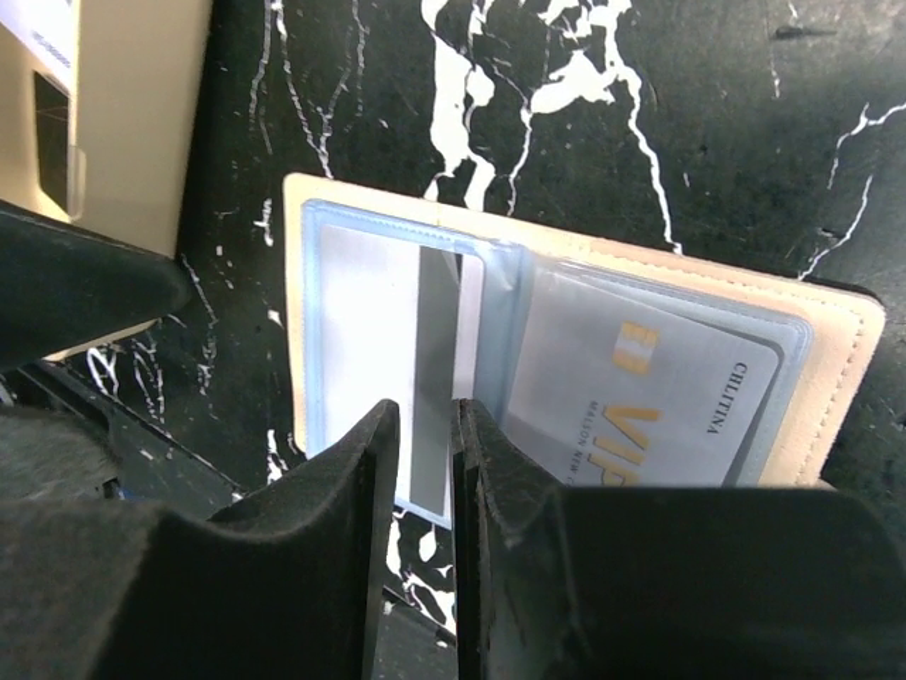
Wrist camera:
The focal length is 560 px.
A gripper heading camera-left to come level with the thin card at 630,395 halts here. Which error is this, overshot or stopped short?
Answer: Overshot
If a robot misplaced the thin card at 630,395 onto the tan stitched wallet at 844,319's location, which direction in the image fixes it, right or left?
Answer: Left
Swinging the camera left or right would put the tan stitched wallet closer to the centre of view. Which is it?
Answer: Right
